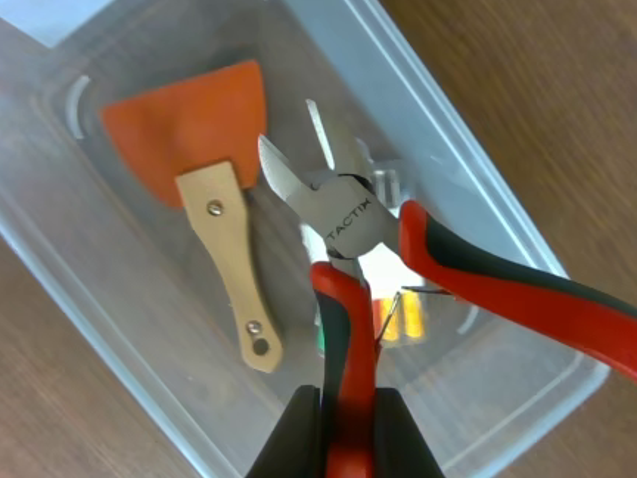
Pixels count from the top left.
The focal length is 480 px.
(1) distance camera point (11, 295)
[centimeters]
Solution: 31.3 cm.
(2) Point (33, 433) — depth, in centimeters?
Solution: 31.9 cm.
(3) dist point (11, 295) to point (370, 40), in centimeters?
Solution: 27.0 cm.
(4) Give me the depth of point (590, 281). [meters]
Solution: 0.312 m.
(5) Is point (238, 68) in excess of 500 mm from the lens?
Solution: No.
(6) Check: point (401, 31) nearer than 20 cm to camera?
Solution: No.
